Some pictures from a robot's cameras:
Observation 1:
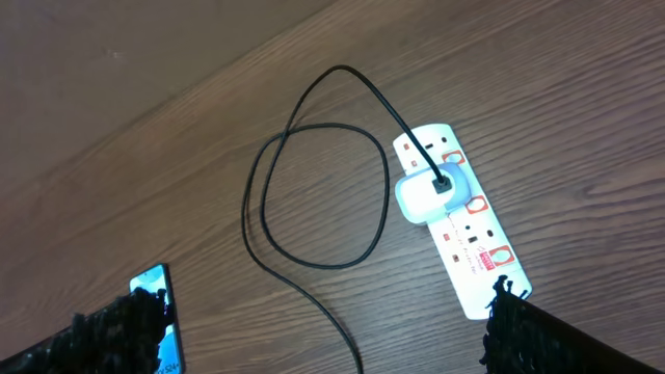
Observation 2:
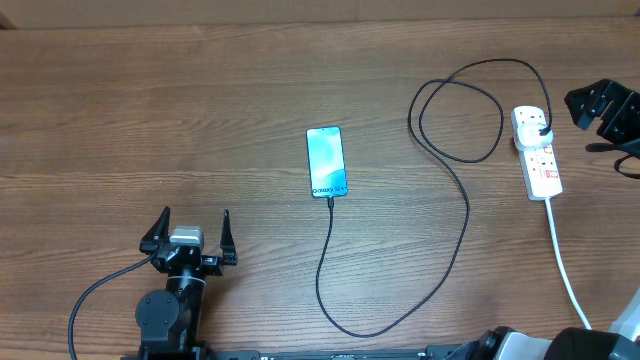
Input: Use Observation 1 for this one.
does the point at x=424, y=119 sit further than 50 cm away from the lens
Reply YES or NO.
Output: NO
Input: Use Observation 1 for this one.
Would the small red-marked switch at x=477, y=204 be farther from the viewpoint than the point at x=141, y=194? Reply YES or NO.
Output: NO
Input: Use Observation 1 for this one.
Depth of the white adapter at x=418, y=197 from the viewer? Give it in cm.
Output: 33.3 cm
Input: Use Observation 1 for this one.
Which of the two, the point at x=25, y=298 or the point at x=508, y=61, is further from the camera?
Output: The point at x=25, y=298
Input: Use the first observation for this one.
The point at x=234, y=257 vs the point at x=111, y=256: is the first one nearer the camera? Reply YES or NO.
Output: YES
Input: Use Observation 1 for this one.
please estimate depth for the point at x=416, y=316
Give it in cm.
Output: 36.0 cm
